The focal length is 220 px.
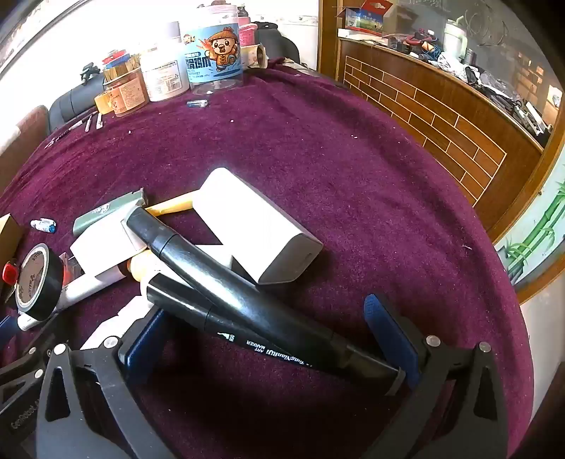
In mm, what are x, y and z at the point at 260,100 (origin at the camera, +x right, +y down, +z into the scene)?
(-16, -180, 261)

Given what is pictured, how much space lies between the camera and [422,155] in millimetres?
163

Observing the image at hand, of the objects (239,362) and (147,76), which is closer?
(239,362)

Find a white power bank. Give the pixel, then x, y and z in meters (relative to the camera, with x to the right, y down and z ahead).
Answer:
[254,226], at (-0.007, -0.002, 0.086)

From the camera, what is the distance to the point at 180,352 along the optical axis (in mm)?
93

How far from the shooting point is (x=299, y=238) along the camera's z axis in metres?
0.084

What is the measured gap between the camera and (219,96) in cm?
28.4

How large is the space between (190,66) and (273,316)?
1.230ft

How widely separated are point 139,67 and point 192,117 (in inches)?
8.08

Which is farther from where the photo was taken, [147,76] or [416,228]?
[147,76]

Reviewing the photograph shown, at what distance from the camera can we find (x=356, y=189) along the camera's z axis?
0.158 metres

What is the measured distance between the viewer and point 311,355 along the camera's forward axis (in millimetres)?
71

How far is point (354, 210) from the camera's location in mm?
145

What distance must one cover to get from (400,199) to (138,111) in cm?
41.8

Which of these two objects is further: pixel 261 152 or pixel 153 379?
pixel 261 152

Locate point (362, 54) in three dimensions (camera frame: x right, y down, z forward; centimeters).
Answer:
(43.3, -83.8, 70.5)

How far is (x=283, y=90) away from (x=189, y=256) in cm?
28.6

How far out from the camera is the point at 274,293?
113 mm
